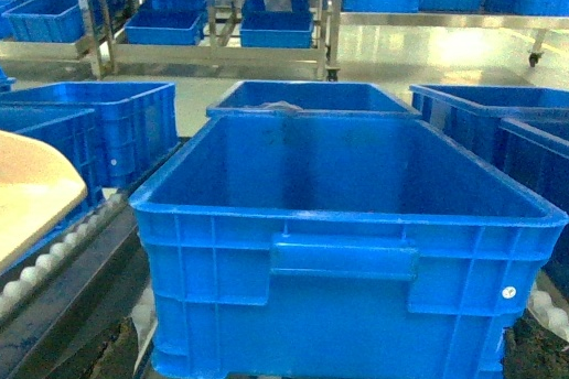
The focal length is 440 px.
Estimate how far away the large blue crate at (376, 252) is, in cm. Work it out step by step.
Physical size ≈ 29.9 cm
Opposite edges: (141, 240), (545, 262)
Size in the image = √((545 − 141)² + (262 − 240)²) = 405 px
Depth = focal length × physical size ÷ size in the image = 440 × 29.9 ÷ 405 = 32.5 cm
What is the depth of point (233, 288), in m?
0.346
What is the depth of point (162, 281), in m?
0.348
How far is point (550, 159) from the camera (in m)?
0.585
